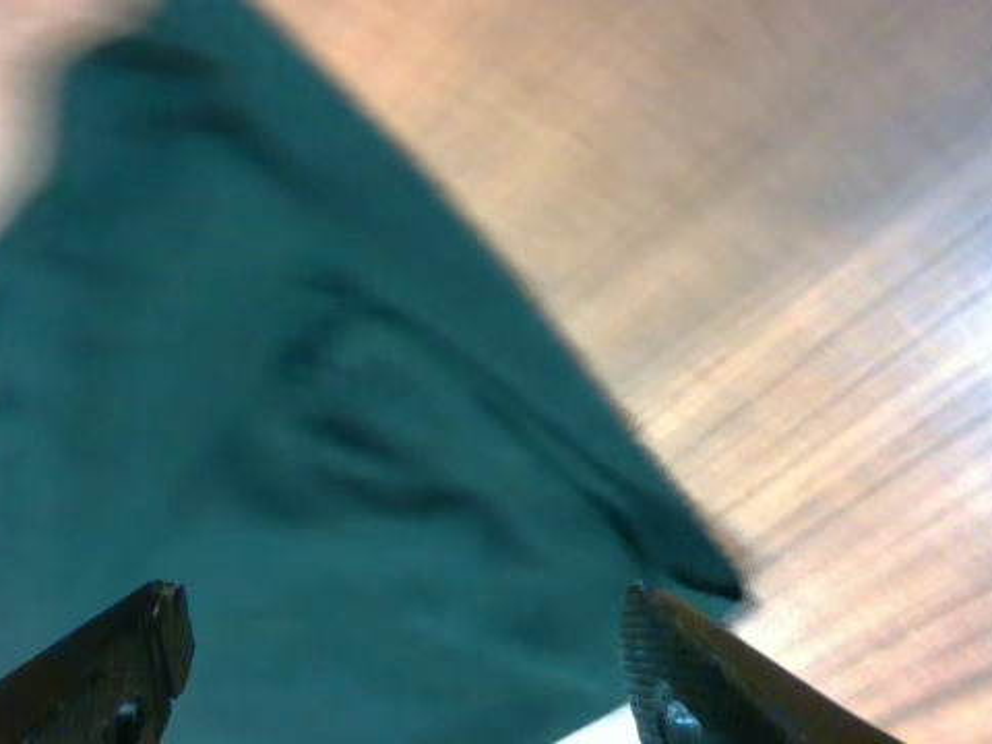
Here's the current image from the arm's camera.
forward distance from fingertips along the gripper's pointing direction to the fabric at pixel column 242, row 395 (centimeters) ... 14
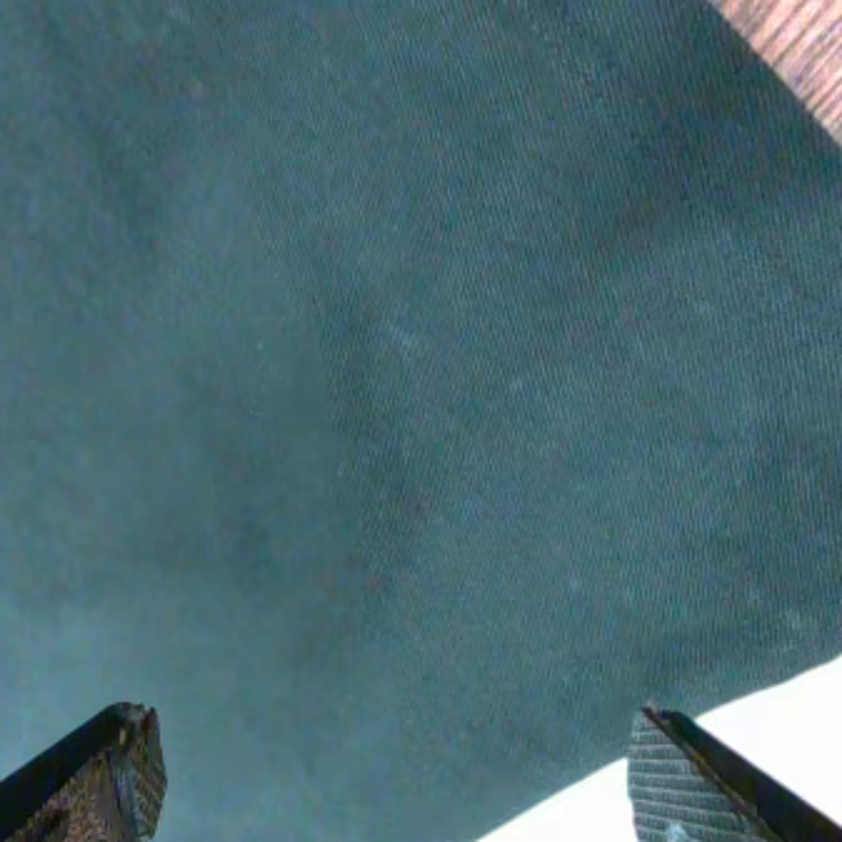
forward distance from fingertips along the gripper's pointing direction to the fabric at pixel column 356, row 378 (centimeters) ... 8
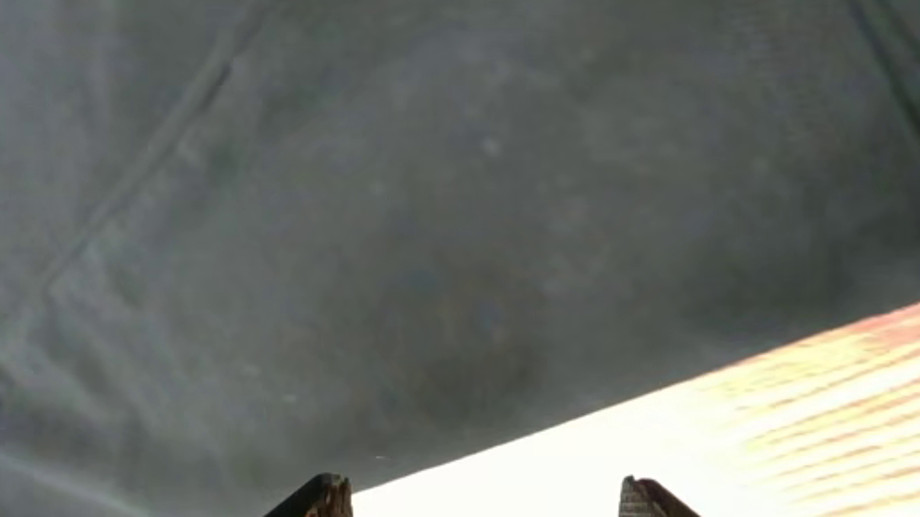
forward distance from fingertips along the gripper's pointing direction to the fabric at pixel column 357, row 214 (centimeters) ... 10
